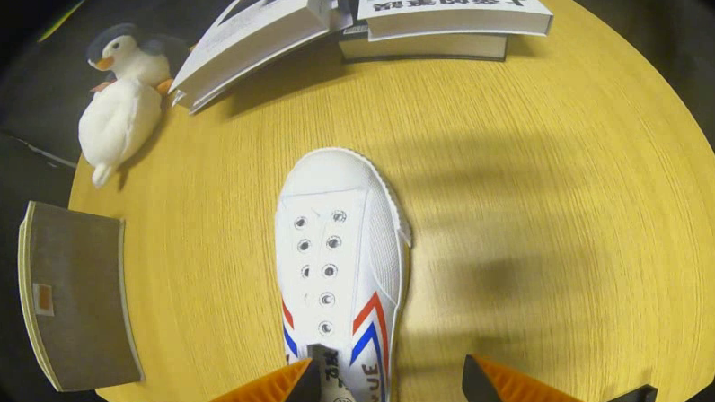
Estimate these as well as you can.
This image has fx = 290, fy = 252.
- How far does the spot at (516, 109) lie from the point of view of this shot?
(A) 11.7 centimeters (B) 3.0 centimeters (C) 5.9 centimeters (D) 23.0 centimeters
- (D)
- What's the range from the camera to the round wooden table at (571, 182)?
(A) 2.3 centimeters (B) 9.7 centimeters (C) 19.7 centimeters (D) 4.7 centimeters
- (C)
- the spot at (248, 183) or the spot at (512, 203) nearer to camera
(A) the spot at (248, 183) (B) the spot at (512, 203)
- (B)
- I'd like the distance from the camera to the spot at (245, 320).
(A) 23.6 centimeters (B) 12.3 centimeters
- (A)
- What's the depth to the spot at (403, 196)?
(A) 23.1 centimeters (B) 33.6 centimeters
- (A)
